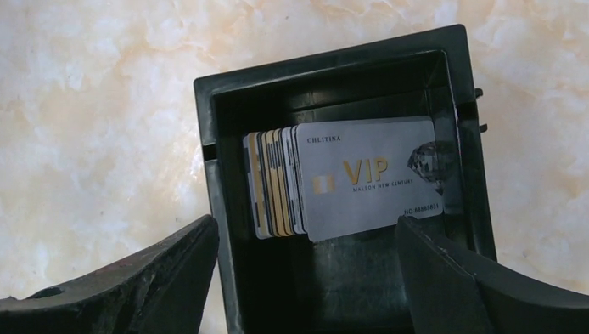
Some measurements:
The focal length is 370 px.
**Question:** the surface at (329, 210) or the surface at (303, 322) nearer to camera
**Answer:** surface at (329, 210)

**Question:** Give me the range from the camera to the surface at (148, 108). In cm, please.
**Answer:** 26.9

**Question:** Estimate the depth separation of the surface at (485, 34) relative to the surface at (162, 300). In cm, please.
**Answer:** 11.2

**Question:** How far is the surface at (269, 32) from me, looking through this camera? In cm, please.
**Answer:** 24.3

